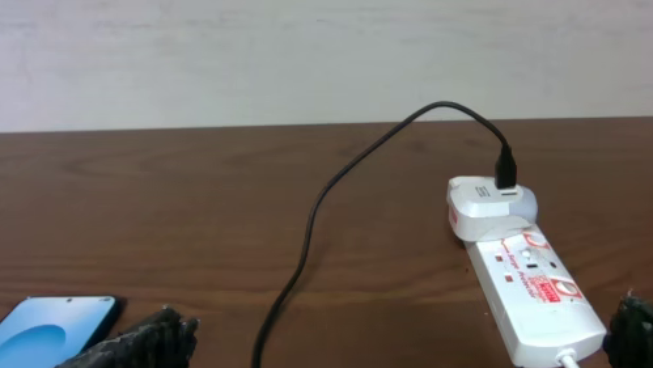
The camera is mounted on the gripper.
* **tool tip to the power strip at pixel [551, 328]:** 22 cm
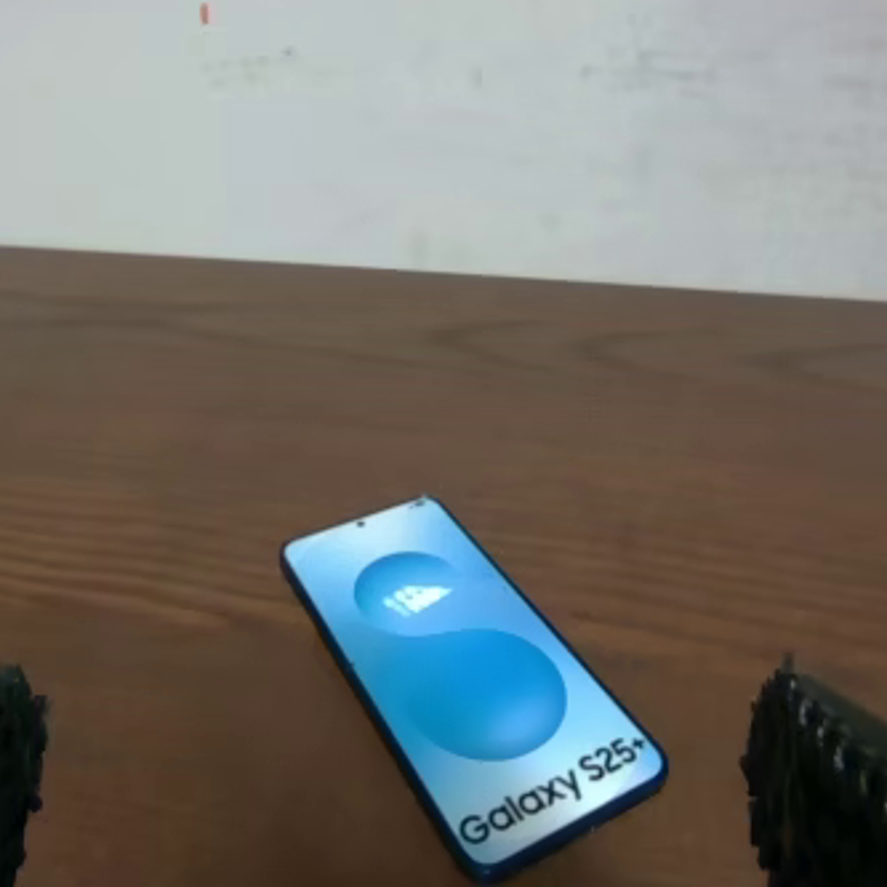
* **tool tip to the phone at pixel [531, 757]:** 19 cm
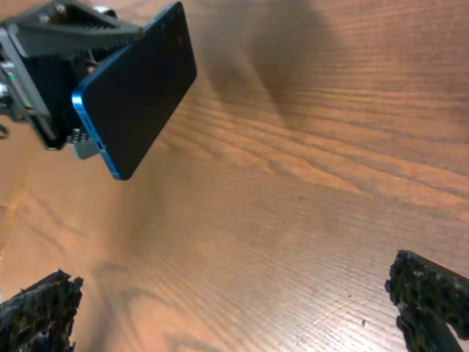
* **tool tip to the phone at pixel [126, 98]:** 16 cm
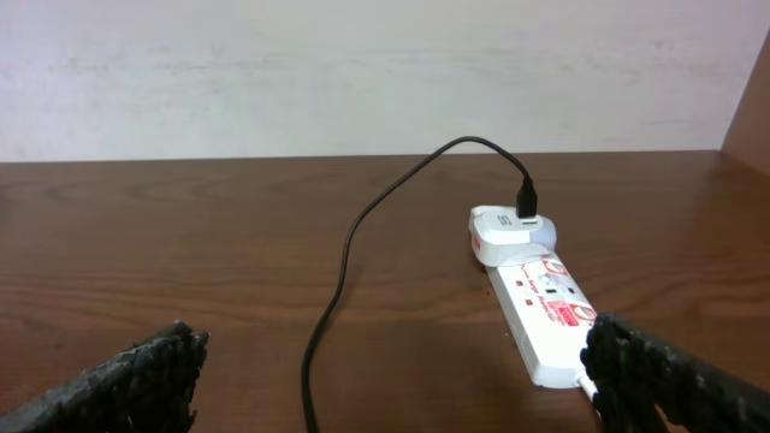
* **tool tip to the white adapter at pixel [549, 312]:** 24 cm
